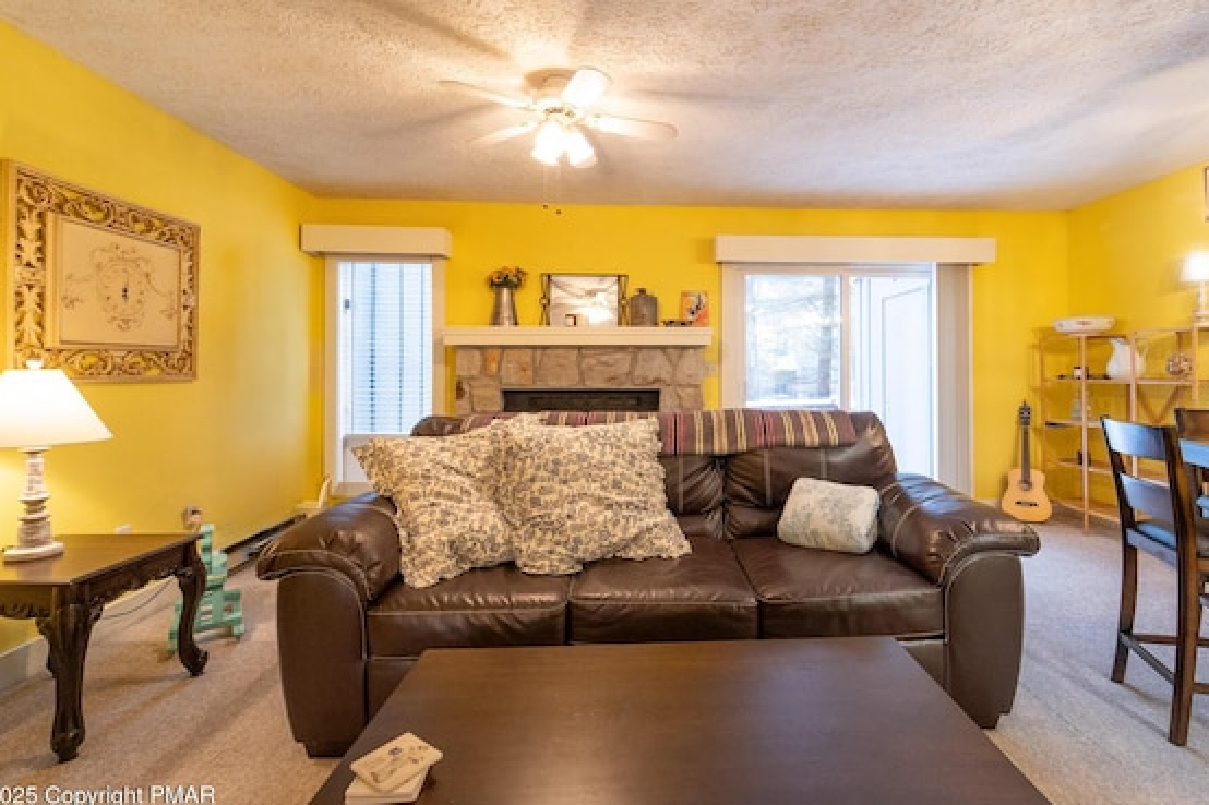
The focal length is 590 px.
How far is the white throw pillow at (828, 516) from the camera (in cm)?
207.2
